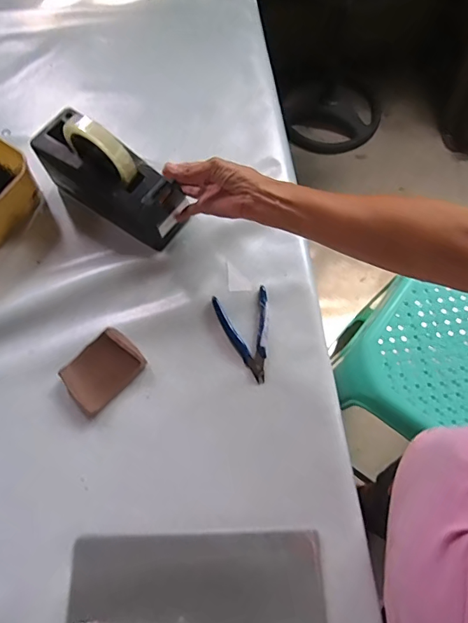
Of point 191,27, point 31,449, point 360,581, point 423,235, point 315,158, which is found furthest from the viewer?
point 315,158

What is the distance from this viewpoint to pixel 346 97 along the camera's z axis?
5.977ft

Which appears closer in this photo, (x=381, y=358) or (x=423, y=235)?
(x=423, y=235)

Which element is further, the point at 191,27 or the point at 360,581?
the point at 191,27

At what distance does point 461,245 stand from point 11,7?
934 mm

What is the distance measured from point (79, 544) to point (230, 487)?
16.9cm

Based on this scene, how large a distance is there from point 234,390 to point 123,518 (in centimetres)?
18.2

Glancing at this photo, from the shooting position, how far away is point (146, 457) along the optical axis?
525 millimetres

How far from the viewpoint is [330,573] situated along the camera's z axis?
473mm

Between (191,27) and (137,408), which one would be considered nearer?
(137,408)

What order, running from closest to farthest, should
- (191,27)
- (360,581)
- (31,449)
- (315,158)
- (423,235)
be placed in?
(423,235) → (360,581) → (31,449) → (191,27) → (315,158)

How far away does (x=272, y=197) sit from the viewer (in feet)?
1.550

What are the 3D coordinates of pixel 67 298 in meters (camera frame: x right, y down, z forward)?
(-0.217, -0.018, 0.585)

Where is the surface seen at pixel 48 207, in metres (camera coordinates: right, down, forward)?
(-0.271, -0.154, 0.646)

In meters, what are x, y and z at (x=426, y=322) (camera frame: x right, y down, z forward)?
(0.348, 0.018, 0.804)

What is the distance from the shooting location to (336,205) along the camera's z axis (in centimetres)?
43.3

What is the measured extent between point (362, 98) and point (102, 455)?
5.996 ft

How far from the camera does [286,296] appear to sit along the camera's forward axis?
573 mm

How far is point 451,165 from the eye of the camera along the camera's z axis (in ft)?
5.545

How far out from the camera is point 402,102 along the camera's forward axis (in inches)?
71.15

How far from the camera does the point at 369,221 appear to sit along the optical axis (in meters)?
0.414

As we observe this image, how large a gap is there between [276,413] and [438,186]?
59.28 inches

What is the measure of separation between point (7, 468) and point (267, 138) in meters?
0.571
